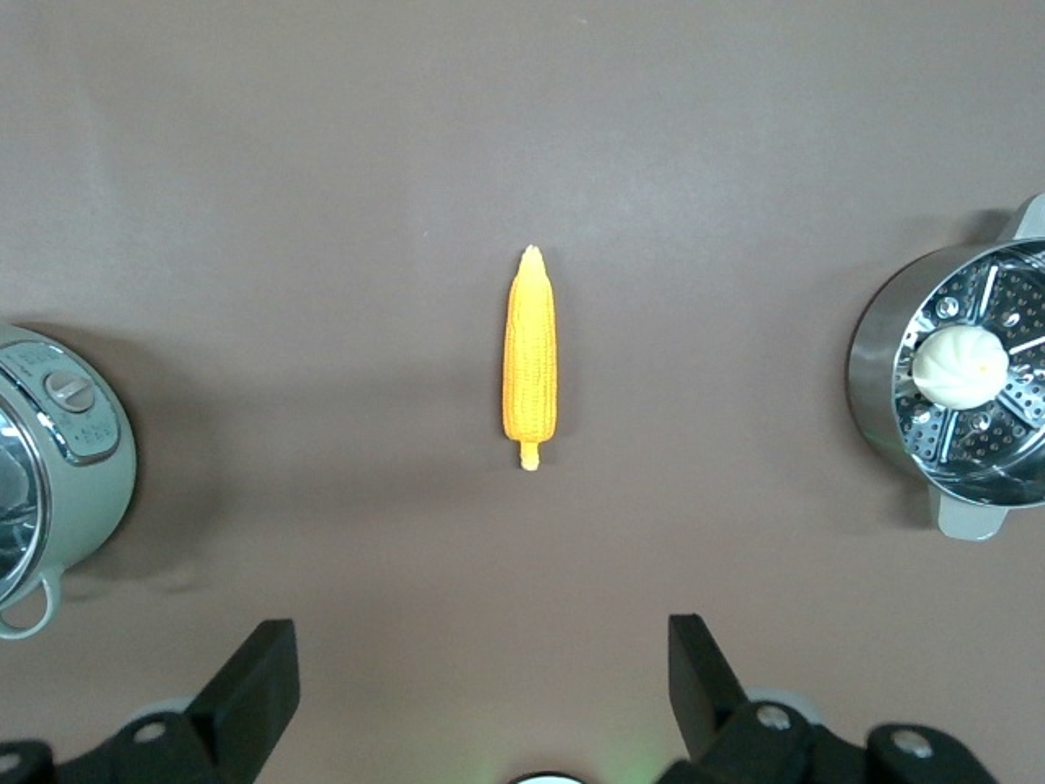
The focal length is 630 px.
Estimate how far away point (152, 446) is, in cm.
62.9
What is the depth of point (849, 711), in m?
0.688
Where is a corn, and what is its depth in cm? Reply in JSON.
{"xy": [528, 396], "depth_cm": 57.8}
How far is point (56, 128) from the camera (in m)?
0.572
